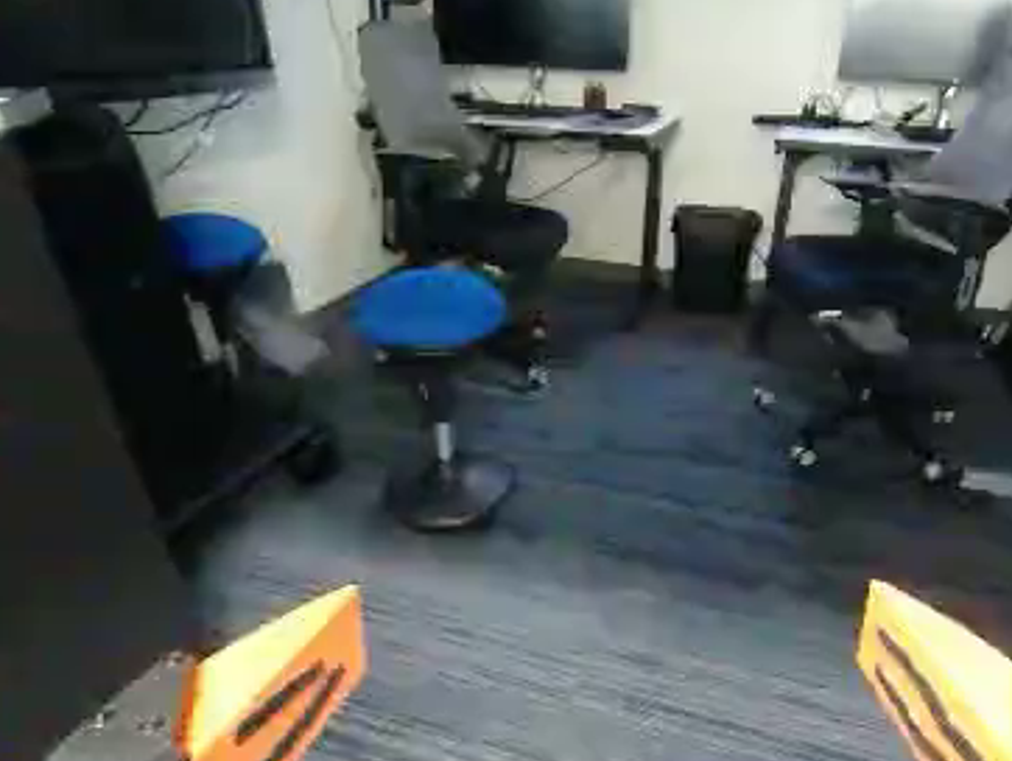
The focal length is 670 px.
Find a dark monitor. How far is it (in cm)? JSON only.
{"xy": [507, 15], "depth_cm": 261.8}
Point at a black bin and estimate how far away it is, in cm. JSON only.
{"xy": [714, 239], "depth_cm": 277.5}
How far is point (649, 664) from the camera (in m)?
1.305
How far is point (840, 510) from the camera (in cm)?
173.5
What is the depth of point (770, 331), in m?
2.742
